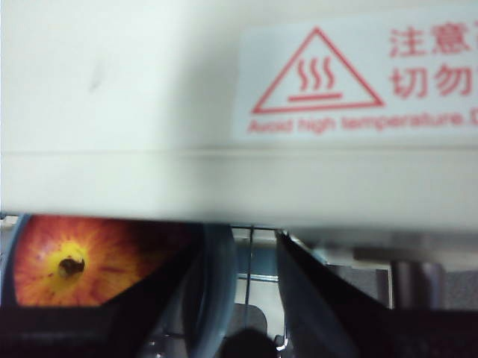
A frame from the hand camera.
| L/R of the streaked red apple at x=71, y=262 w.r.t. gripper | left |
